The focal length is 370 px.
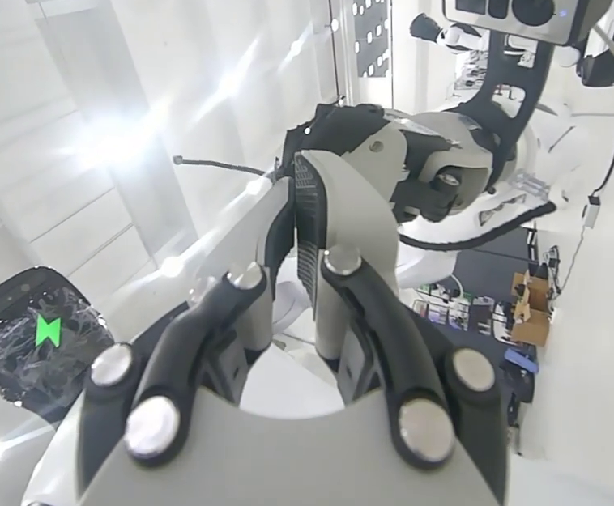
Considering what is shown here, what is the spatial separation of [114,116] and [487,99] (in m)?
5.01

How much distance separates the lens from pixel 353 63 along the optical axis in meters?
7.06

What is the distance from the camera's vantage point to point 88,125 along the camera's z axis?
13.057 feet

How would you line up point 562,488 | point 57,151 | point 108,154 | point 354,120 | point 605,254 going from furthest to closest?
point 108,154, point 57,151, point 605,254, point 562,488, point 354,120

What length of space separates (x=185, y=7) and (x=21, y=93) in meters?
2.36

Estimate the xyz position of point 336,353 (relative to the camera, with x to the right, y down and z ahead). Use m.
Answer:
(0.007, 0.023, 0.099)

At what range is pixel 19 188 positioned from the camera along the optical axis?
360.5 centimetres

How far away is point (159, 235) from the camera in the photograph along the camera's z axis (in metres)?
5.25

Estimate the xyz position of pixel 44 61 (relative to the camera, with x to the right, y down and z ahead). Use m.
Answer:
(-2.789, -2.029, 3.371)

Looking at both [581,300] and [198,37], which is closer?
[581,300]

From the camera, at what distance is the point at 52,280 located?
610 mm

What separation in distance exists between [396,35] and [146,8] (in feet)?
15.56

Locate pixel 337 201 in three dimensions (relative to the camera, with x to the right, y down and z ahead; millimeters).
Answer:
(8, -15, 99)

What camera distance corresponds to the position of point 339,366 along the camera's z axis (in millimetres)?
98

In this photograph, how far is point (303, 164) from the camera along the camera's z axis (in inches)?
4.33

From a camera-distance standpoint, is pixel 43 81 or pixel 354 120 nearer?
pixel 354 120

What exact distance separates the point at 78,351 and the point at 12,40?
4273mm

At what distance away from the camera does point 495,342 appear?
516.2 cm

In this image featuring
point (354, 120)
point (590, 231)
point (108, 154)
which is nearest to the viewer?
point (354, 120)

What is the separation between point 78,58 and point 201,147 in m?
1.91

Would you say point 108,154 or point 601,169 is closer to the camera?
point 601,169

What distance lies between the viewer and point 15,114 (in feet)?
11.02

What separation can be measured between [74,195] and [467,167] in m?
4.81
